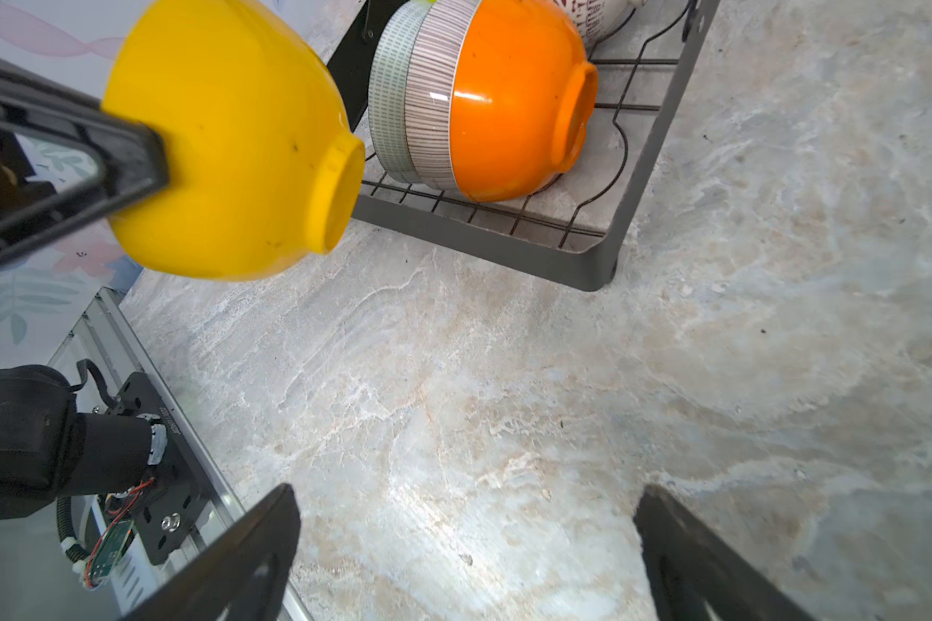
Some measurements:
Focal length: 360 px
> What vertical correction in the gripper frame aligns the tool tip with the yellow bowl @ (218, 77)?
96 millimeters up
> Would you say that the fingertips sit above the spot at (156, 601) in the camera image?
yes
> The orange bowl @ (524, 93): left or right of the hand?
right
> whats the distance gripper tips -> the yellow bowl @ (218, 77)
147 millimeters
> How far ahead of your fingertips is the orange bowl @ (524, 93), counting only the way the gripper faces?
158 millimeters
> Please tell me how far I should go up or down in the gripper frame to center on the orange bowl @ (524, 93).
95 millimeters up
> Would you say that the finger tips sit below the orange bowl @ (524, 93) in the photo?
yes
